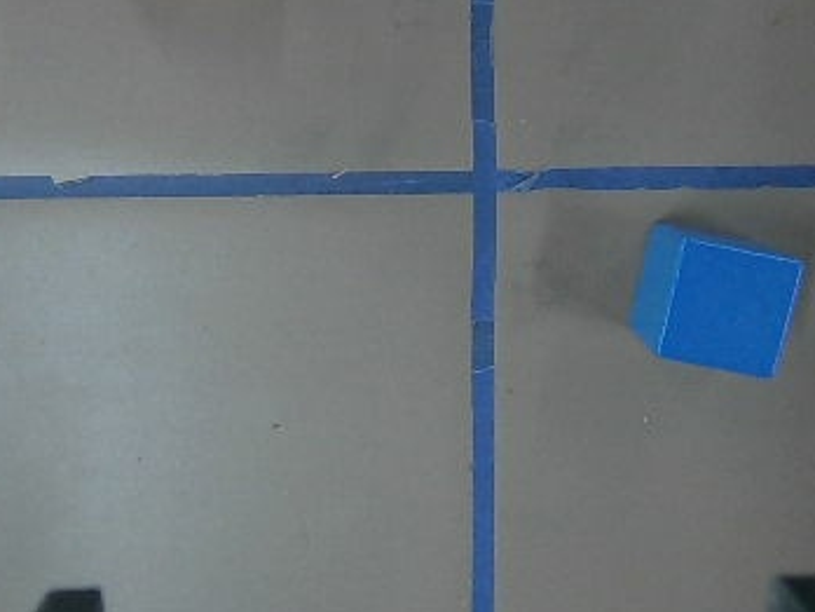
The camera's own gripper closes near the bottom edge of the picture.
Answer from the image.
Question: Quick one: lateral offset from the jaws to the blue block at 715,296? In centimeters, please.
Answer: Right: 13.0 cm

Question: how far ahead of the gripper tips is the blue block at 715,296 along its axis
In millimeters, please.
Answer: 267 mm

